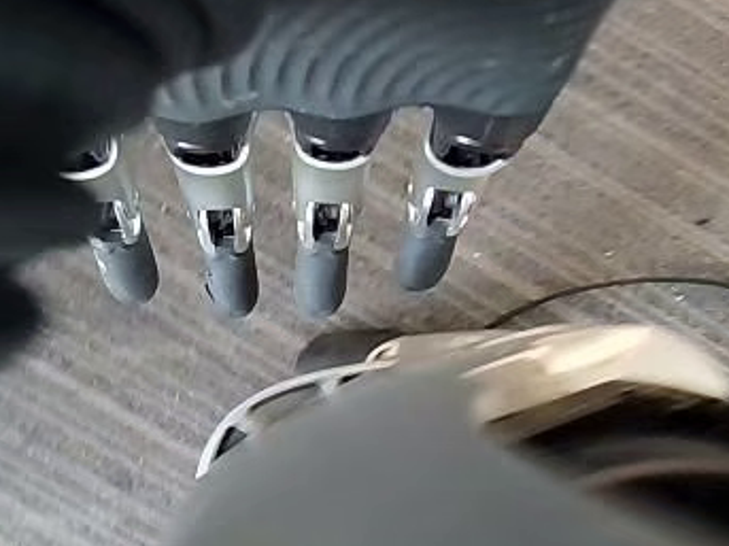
Q: Depth reading at pixel x=449, y=277, in millimeters? Leave out the unit.
A: 672
Q: What's the straight distance from pixel x=139, y=498 over to pixel x=413, y=523, in millimeters? Leave out the unit.
A: 634
Q: Give me the range from the camera to pixel x=538, y=156. I need it in millimeters. Leave out the unit.
A: 673
Q: What's the camera depth reading for pixel x=47, y=398, in millimeters? Leave out the unit.
A: 668
Q: In this photo, does pixel x=86, y=372 lie less than 2000 mm from the point the shot was taken from?
A: Yes
Q: Which has the larger depth value, pixel x=139, y=498 or pixel x=413, y=523?
A: pixel x=139, y=498
